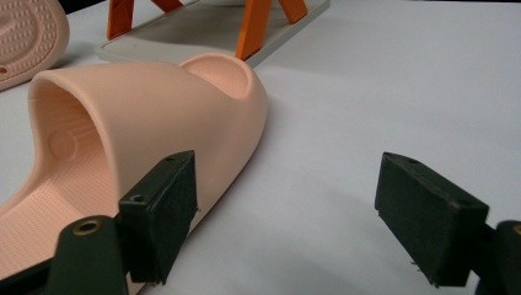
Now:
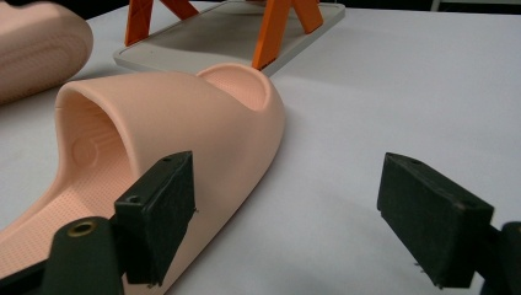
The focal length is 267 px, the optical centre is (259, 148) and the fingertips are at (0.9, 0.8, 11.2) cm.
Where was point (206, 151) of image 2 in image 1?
[186, 138]
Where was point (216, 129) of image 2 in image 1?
[196, 117]
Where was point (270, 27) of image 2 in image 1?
[253, 17]
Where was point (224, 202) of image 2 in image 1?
[206, 190]
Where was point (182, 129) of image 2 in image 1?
[160, 117]
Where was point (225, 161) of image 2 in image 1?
[206, 149]
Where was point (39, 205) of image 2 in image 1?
[16, 199]
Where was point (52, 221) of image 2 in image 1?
[29, 215]
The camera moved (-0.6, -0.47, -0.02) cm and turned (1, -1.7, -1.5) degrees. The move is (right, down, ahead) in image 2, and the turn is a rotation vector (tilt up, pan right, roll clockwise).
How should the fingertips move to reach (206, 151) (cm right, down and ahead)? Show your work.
Match in image 1: (186, 138)
Lens distortion: small
With the camera's turn undone = (186, 138) rotated by (-1, 1.7, 1.5) degrees = (195, 141)
Disparity in x = 195 - 206 = -11 px
Pixels from centre = 195 - 259 = -64 px
Depth = (focal length · move right - pixels from centre · move ahead) / disparity = (267 · (-0.6) - (-64) · (-0.02)) / (-11) = (-160.2 - 1.28) / (-11) = -161.48 / (-11) = 14.7 cm
Right of the camera = (x - centre x) · depth / focal length = (206 - 259) · 14.7 / 267 = -2.9 cm
Down from the camera = (y - centre y) · depth / focal length = (151 - 148) · 14.7 / 267 = 0.2 cm
Offset = (right, down, depth) - fingertips = (-2.9, 0.2, 14.7) - (0.9, 0.8, 11.2) = (-3.8, -0.6, 3.5) cm
Between the fingers? no
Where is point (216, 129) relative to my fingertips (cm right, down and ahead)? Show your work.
Match in image 1: (196, 117)
Lens distortion: small
With the camera's turn undone = (196, 117) rotated by (-1, 1.7, 1.5) degrees = (205, 120)
Disparity in x = 205 - 216 = -11 px
Pixels from centre = 205 - 259 = -54 px
Depth = (focal length · move right - pixels from centre · move ahead) / disparity = (267 · (-0.6) - (-54) · (-0.02)) / (-11) = (-160.2 - 1.08) / (-11) = -161.28 / (-11) = 14.7 cm
Right of the camera = (x - centre x) · depth / focal length = (216 - 259) · 14.7 / 267 = -2.4 cm
Down from the camera = (y - centre y) · depth / focal length = (129 - 148) · 14.7 / 267 = -1.0 cm
Offset = (right, down, depth) - fingertips = (-2.4, -1.0, 14.7) - (0.9, 0.8, 11.2) = (-3.3, -1.8, 3.5) cm
Between the fingers? no
